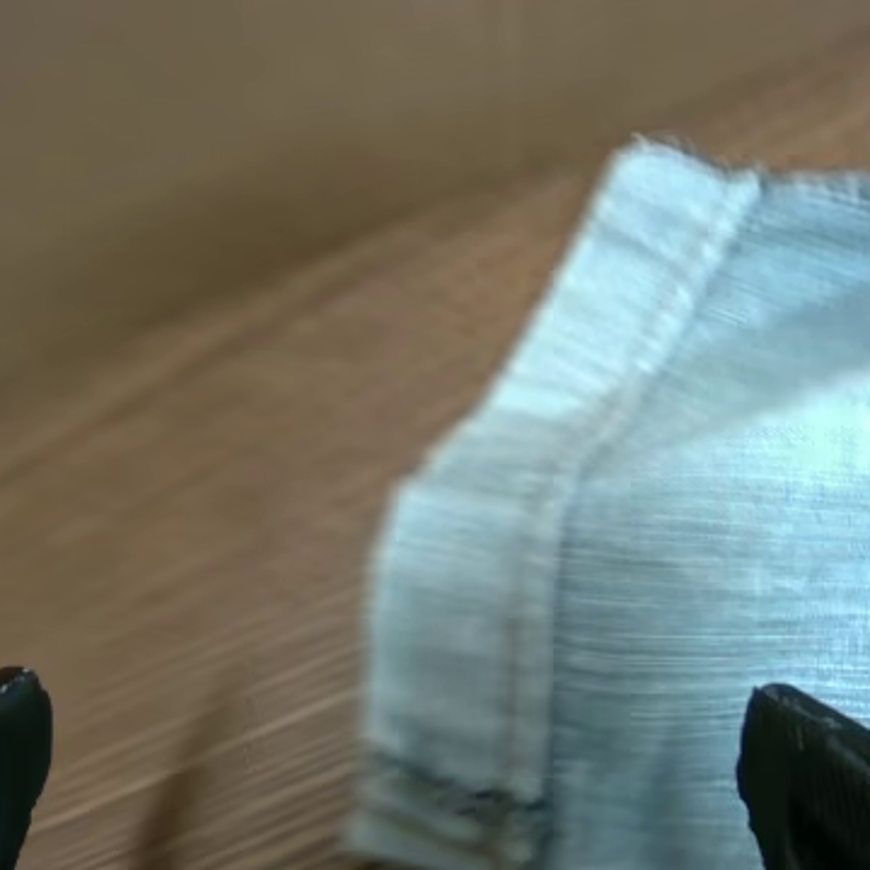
### Is the closest approach of the TCP's axis to the denim within 4 centimetres?
no

### How far does the arm still need to advance before the fingertips are even with the denim? No need to be exact.
8 centimetres

